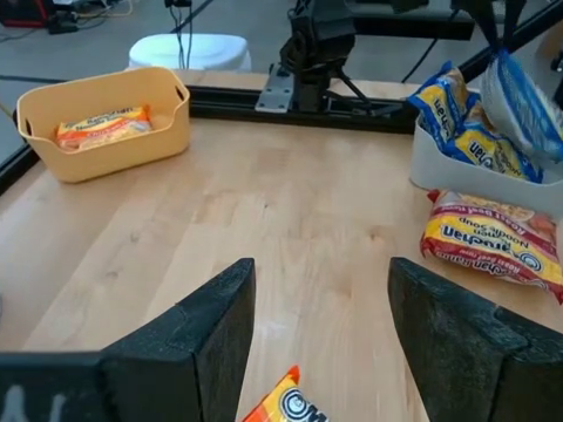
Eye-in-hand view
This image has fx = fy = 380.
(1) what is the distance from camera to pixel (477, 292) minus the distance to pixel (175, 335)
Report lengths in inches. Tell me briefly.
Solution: Something like 11.7 inches.
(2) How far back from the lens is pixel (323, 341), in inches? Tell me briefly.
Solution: Looks like 12.9 inches.
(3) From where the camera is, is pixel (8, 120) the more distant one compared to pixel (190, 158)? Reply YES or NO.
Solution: YES
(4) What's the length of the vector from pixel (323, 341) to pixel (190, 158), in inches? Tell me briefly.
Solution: They're about 12.6 inches apart.
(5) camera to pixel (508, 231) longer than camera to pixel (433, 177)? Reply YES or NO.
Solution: NO
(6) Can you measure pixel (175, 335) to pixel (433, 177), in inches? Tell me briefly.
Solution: ~17.4 inches
